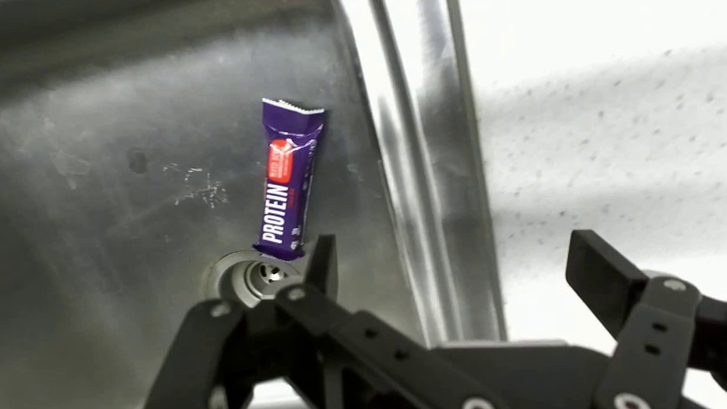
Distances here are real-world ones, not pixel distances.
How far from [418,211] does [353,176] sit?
141 millimetres

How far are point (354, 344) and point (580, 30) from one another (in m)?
0.180

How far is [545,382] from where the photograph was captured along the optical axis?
0.084 meters

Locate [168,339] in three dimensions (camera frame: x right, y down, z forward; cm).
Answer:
(-21.4, 14.8, 47.9)

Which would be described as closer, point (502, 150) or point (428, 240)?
point (502, 150)

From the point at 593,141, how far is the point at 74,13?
0.368 metres

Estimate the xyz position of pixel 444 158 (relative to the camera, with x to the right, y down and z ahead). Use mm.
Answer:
(42, -24, 221)

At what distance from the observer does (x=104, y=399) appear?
0.455m

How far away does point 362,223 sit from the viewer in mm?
388

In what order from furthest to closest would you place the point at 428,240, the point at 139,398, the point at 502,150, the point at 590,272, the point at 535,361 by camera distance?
the point at 139,398 > the point at 428,240 > the point at 502,150 > the point at 590,272 > the point at 535,361

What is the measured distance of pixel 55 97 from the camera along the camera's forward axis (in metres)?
0.372

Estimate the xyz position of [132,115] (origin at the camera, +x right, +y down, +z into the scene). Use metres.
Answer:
(-0.198, -0.076, 0.372)

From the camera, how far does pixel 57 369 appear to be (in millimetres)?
414

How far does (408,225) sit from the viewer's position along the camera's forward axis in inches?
9.59

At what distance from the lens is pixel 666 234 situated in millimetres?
227

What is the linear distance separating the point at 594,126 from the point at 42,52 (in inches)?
16.07

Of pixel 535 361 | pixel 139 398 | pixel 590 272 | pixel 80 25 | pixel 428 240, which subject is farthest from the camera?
pixel 139 398

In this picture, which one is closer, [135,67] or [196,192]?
[135,67]

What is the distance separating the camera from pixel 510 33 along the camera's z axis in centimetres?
19.6

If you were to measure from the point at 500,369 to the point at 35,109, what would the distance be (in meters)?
0.442

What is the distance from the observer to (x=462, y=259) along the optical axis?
0.244m

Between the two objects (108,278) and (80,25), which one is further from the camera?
(108,278)

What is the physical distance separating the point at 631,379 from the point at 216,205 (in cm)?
37.6
